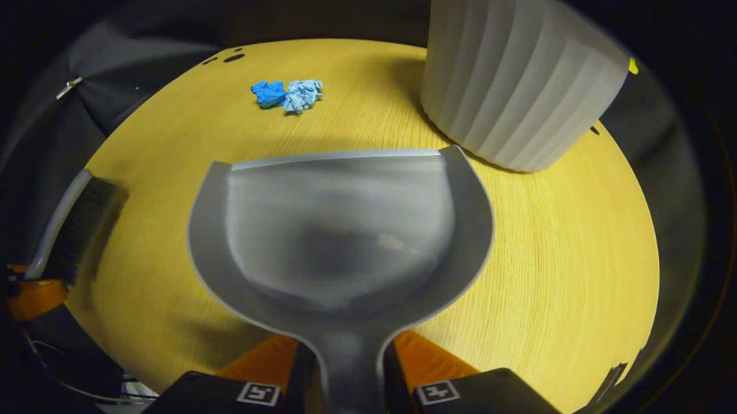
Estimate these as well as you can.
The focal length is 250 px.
Give me the range from the camera to the grey dustpan at [340, 225]. Reply in plain English. Answer: The estimated depth of the grey dustpan at [340, 225] from the camera is 6.2 inches.
Which object has the greater depth, pixel [184, 245] or pixel [307, 83]? Reply in plain English. Answer: Measured from the camera, the farther of pixel [184, 245] and pixel [307, 83] is pixel [307, 83].
Find the difference in distance from the camera, pixel [245, 146] versus pixel [478, 264]. Reply in plain English. Answer: The distance from the camera to pixel [245, 146] exceeds that to pixel [478, 264] by 3.4 inches.
